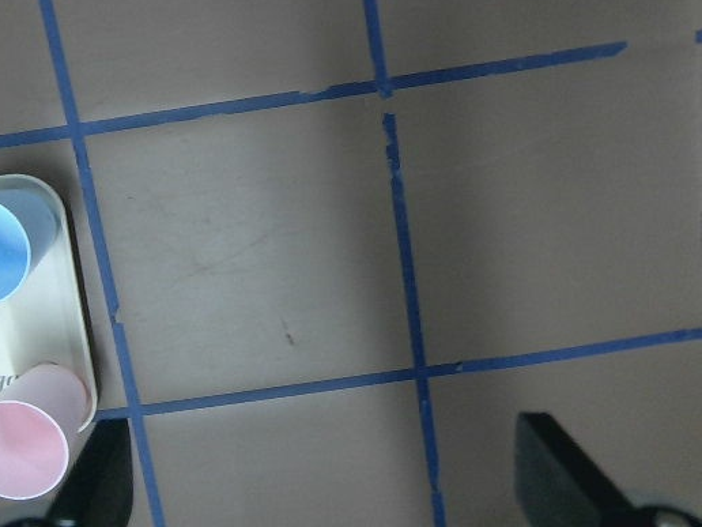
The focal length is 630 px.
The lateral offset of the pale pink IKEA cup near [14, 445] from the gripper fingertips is 217 mm to the left.
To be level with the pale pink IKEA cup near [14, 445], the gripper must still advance 318 mm.
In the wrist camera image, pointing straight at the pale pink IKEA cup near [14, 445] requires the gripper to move down.
